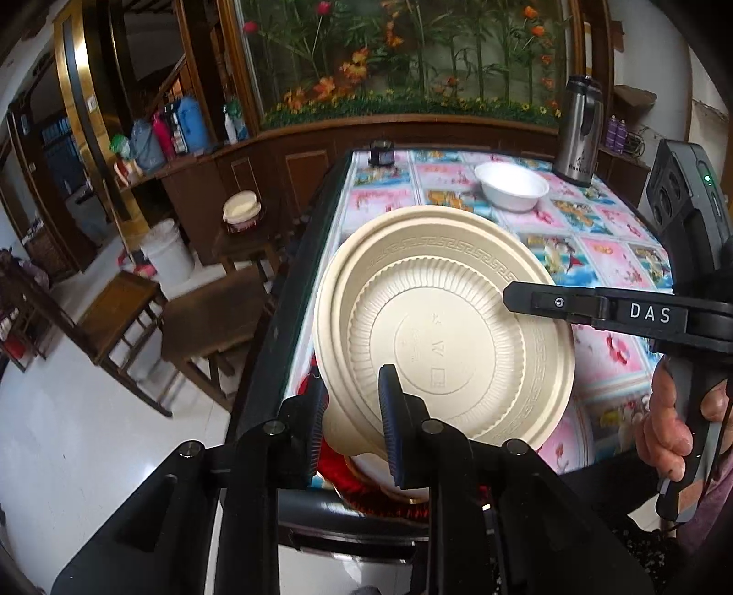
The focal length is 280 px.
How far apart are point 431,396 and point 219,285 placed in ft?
2.772

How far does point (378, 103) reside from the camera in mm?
1181

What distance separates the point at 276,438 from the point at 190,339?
2.584 ft

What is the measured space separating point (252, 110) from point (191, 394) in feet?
4.746

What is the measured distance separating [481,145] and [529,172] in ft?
3.200

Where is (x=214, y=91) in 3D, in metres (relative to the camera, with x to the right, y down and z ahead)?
(-0.768, -1.164, 1.112)

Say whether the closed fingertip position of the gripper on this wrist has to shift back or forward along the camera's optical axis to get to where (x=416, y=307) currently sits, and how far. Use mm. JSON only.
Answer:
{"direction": "forward", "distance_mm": 40}

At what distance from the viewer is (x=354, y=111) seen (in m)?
1.205

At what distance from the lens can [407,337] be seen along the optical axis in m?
0.162

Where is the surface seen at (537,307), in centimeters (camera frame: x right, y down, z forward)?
(10.5, 0.4, 13.7)

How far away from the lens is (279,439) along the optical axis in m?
0.074

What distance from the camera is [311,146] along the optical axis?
4.313 feet

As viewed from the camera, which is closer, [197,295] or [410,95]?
[197,295]

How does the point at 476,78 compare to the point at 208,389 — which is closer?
the point at 208,389

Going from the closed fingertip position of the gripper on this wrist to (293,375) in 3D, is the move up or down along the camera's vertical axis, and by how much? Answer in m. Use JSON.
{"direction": "down", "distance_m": 0.043}

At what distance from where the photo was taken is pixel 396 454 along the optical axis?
71mm

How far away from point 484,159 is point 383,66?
0.880m

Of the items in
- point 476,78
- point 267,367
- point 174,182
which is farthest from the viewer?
point 174,182

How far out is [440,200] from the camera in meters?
0.496

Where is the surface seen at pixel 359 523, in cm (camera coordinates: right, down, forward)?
(0.6, 17.7, 17.2)

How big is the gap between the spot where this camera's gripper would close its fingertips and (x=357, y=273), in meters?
0.051

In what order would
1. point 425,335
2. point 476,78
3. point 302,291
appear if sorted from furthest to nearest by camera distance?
point 476,78 → point 302,291 → point 425,335

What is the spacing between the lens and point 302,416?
3.44 inches

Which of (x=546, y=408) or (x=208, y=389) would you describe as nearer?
(x=546, y=408)

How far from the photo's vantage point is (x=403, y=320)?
166 mm

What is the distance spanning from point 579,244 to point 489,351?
40.0 centimetres

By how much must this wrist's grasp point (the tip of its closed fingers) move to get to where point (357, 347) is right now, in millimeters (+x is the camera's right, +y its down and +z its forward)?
(3, -10, 17)
